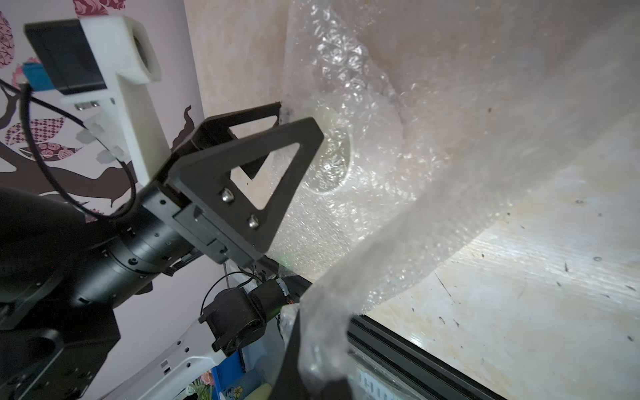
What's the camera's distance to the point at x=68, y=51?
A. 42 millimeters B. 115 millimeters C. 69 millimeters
B
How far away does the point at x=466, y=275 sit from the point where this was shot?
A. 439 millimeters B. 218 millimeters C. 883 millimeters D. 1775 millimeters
B
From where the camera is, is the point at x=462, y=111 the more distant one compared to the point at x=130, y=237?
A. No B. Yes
B
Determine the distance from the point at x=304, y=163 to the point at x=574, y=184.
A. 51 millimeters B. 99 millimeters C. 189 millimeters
C
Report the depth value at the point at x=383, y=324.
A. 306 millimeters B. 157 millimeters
A
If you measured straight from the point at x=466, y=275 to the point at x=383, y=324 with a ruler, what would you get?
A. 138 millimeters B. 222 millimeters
A
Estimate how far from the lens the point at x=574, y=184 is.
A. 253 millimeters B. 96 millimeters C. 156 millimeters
C
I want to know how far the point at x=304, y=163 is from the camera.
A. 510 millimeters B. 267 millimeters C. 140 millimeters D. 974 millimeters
C
